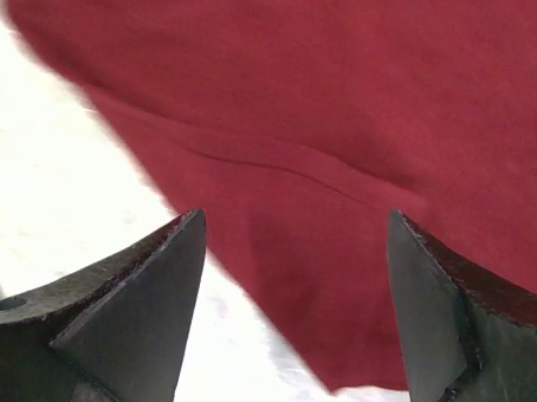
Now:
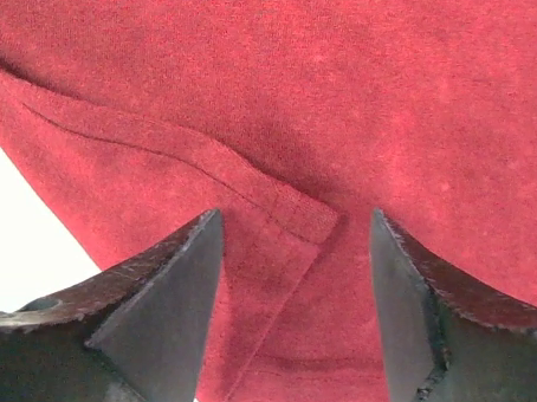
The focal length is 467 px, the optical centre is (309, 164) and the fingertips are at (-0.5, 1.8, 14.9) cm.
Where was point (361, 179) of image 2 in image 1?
[446, 170]
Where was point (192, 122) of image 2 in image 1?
[298, 138]
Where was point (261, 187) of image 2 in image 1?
[364, 187]
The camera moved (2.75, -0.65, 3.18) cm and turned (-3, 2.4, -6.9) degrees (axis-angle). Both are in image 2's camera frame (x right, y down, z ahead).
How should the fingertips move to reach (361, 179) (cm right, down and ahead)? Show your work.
Same point in image 1: (446, 170)
Lens distortion: small
With the camera's turn undone = (446, 170) rotated by (3, -2.4, 6.9) degrees = (425, 161)
Parallax in x = 425 - 361 = 64 px
Pixels from centre = 425 - 309 = 116 px
Depth = (focal length * move right - pixels from centre * move ahead) / parallax = (467 * 2.75 - 116 * 3.18) / 64 = (1284.25 - 368.88) / 64 = 915.37 / 64 = 14.3 cm
Right of the camera = (x - centre x) * depth / focal length = (361 - 309) * 14.3 / 467 = 1.6 cm
Down from the camera = (y - centre y) * depth / focal length = (179 - 164) * 14.3 / 467 = 0.5 cm
From the fingertips = (right, down, depth) - fingertips = (1.6, 0.5, 14.3) - (-0.5, 1.8, 14.9) = (2.1, -1.3, -0.6) cm
Is that point where the fingertips would close? maybe
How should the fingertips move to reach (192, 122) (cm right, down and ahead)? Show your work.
Same point in image 1: (298, 138)
Lens distortion: small
With the camera's turn undone = (298, 138) rotated by (3, -2.4, 6.9) degrees = (283, 111)
Parallax in x = 283 - 192 = 91 px
Pixels from centre = 283 - 309 = -26 px
Depth = (focal length * move right - pixels from centre * move ahead) / parallax = (467 * 2.75 - (-26) * 3.18) / 91 = (1284.25 - (-82.68)) / 91 = 1366.93 / 91 = 15.0 cm
Right of the camera = (x - centre x) * depth / focal length = (192 - 309) * 15.0 / 467 = -3.8 cm
Down from the camera = (y - centre y) * depth / focal length = (122 - 164) * 15.0 / 467 = -1.3 cm
From the fingertips = (right, down, depth) - fingertips = (-3.8, -1.3, 15.0) - (-0.5, 1.8, 14.9) = (-3.3, -3.1, 0.1) cm
Is that point where the fingertips would close? no
